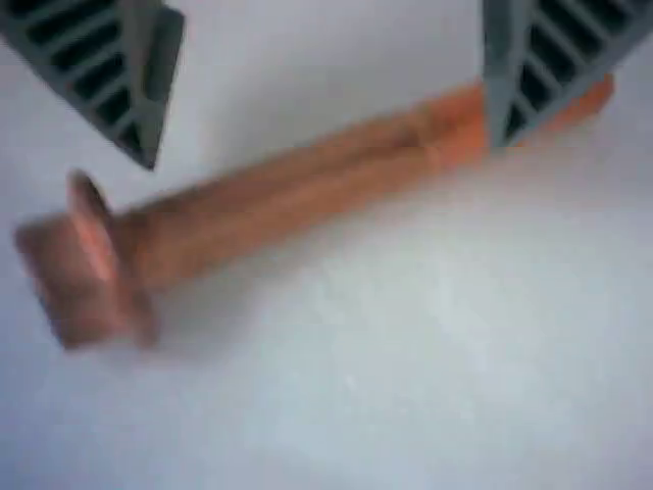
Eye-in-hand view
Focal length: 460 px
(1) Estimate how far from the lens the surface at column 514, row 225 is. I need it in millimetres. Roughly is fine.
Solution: 135 millimeters
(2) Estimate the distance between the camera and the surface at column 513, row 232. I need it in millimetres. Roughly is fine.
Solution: 136 millimeters
